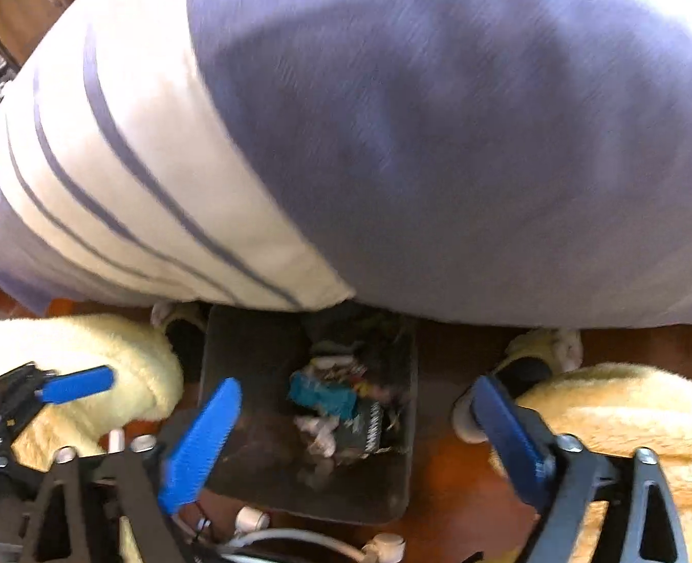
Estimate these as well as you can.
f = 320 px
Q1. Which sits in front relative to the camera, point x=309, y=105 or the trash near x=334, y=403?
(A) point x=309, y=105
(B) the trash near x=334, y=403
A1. A

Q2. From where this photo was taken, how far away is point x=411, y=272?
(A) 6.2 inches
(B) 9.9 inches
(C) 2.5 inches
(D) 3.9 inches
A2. A

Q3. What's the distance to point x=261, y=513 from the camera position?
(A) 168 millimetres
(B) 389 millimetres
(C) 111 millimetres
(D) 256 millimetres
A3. B

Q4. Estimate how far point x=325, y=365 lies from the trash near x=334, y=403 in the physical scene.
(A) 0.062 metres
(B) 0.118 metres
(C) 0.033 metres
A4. A

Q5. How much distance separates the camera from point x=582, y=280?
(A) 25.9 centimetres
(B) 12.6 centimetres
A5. B

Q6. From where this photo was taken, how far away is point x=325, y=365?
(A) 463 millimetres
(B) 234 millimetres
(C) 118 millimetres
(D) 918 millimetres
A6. A

